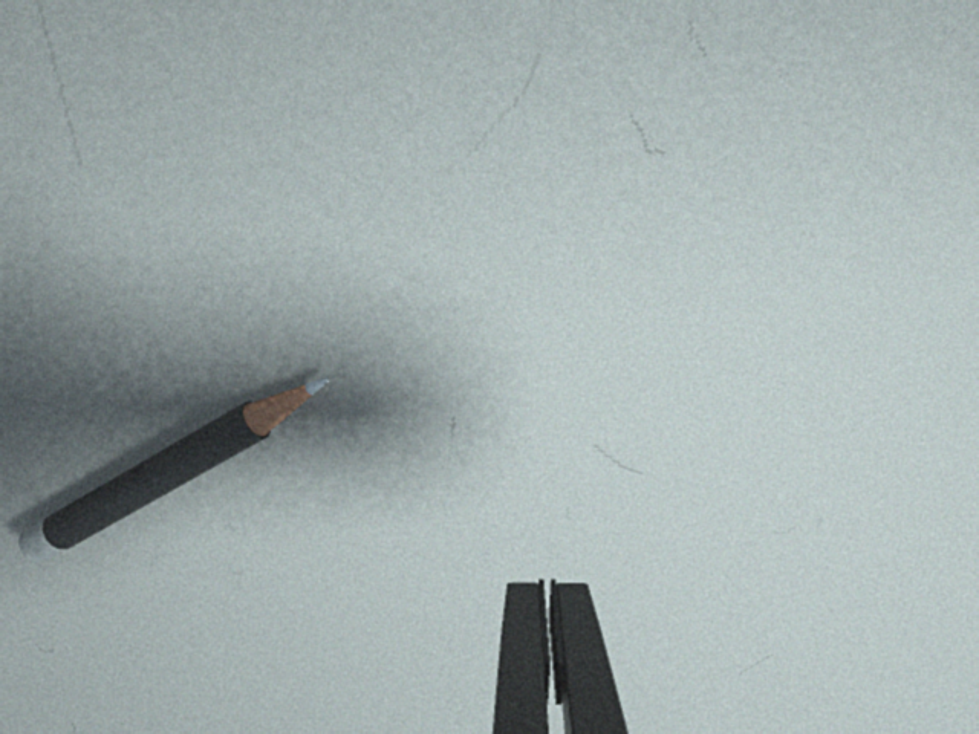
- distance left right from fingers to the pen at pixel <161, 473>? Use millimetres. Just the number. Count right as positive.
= -87
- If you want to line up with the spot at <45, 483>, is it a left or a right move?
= left
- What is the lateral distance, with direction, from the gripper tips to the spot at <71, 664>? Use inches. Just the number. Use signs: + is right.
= -5.2
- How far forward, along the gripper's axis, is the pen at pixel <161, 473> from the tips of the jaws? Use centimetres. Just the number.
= 4.3
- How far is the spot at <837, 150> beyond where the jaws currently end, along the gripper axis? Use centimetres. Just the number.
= 5.7
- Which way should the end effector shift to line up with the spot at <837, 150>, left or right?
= right
